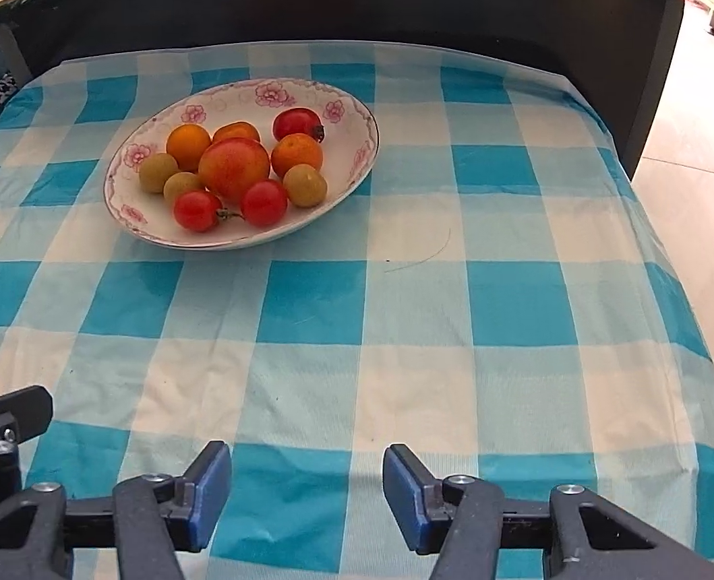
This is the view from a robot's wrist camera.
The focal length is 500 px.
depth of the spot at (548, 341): 244 mm
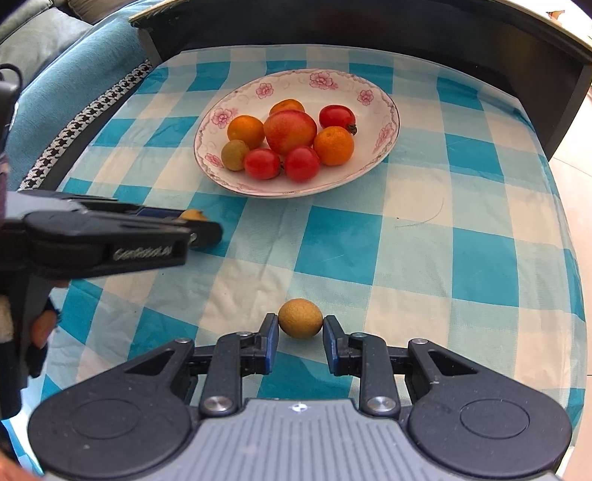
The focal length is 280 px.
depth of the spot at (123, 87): 347 mm
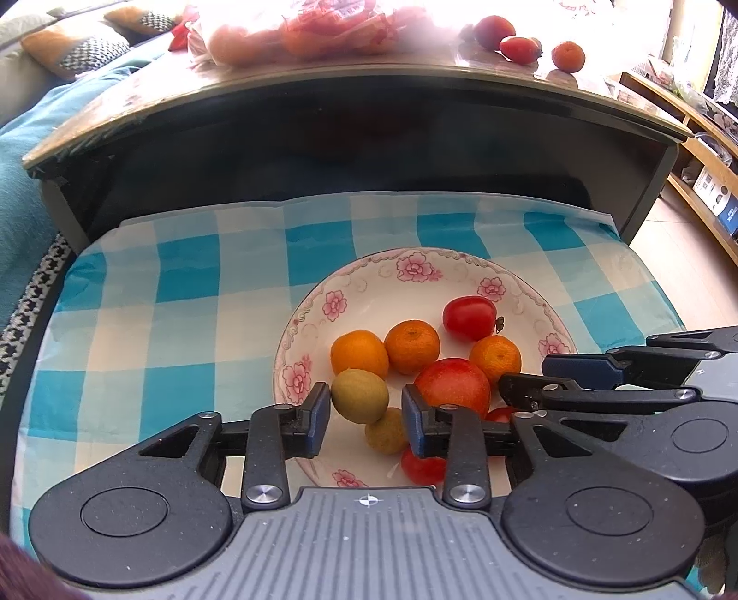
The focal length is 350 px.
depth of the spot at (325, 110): 205 mm
